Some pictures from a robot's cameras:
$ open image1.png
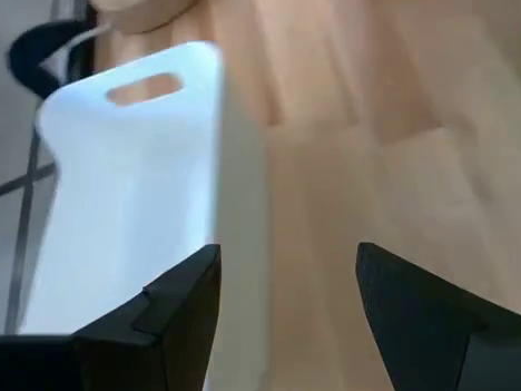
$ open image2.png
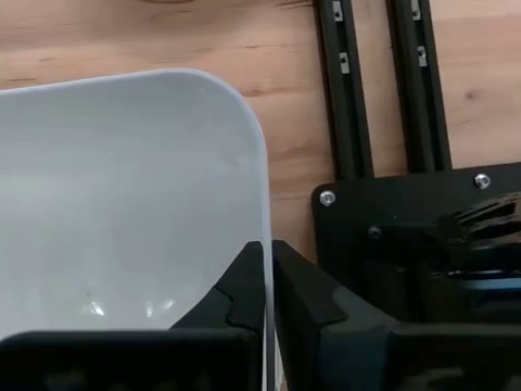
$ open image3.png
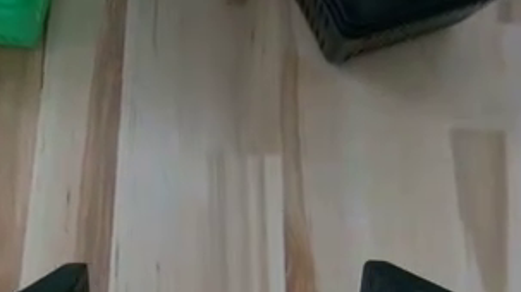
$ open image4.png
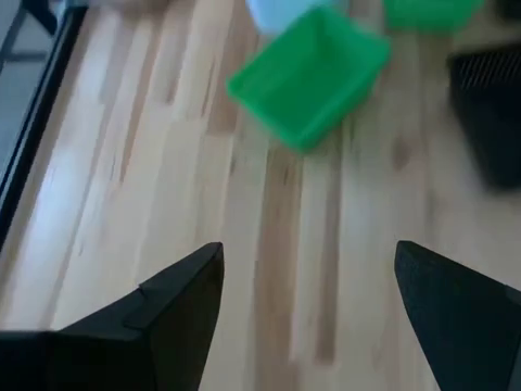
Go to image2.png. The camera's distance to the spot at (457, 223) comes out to 6.1 in.
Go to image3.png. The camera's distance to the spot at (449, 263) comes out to 11.7 in.
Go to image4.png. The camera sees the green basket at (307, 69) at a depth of 17.7 in.
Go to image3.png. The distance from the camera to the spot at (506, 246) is 12.1 in.
